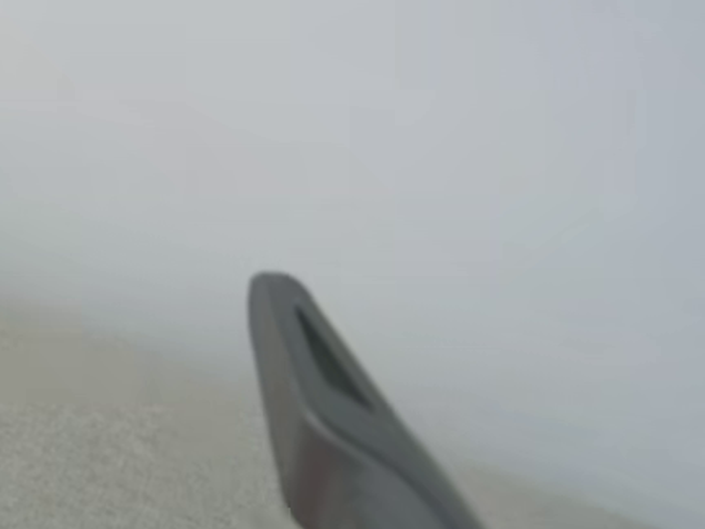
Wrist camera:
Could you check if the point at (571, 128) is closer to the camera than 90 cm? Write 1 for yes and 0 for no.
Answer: 1
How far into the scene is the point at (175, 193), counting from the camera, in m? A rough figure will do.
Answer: Its depth is about 0.57 m.
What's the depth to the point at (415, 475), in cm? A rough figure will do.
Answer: Approximately 8 cm.
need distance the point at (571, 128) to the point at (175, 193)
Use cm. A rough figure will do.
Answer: 25 cm
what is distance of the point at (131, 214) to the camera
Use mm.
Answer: Close to 581 mm.
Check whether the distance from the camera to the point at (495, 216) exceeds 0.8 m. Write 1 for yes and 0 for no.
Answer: 0
